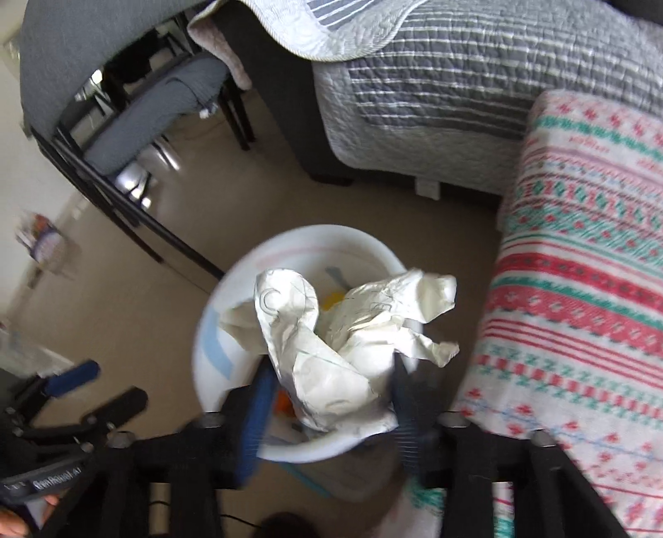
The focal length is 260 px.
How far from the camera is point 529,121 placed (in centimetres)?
24.6

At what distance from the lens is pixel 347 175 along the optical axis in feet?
2.306

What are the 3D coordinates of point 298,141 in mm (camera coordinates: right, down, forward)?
(-88, -333, 666)

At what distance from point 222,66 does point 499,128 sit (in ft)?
1.847

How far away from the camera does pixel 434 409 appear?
0.080 m

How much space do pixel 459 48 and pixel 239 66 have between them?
44.3cm

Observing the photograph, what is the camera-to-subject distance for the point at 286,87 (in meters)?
0.496

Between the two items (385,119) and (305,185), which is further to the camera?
(305,185)

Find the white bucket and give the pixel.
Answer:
(232, 290)

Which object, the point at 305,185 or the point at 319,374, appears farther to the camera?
the point at 305,185

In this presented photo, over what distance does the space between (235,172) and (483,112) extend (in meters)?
0.914

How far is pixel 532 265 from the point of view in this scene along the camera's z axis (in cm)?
18.6

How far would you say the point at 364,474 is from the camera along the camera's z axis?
43.5 centimetres

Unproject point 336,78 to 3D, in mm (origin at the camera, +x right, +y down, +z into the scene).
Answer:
(5, -329, 401)

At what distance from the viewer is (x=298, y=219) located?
76.2 cm

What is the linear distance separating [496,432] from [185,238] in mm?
1061

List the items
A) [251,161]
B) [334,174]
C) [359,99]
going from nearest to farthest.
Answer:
[359,99], [334,174], [251,161]

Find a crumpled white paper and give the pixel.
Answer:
(344, 339)

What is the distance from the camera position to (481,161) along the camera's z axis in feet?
1.359
